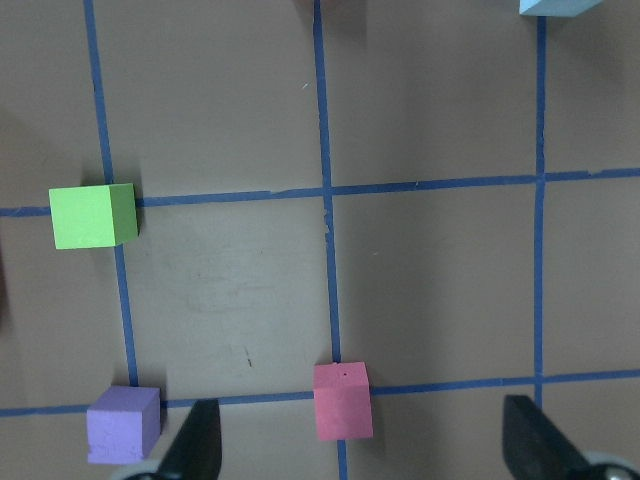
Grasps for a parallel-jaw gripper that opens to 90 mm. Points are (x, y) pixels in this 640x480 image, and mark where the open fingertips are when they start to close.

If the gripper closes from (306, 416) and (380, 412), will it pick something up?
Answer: Yes

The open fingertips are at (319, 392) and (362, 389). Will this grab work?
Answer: No

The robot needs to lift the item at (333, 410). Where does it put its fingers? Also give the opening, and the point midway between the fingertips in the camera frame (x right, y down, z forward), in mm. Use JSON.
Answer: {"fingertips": [[306, 401], [377, 395]], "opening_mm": 81, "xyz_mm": [15, 182, 532]}

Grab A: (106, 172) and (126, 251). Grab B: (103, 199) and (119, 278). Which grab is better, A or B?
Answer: A

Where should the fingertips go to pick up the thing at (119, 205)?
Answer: [[93, 170], [108, 253]]

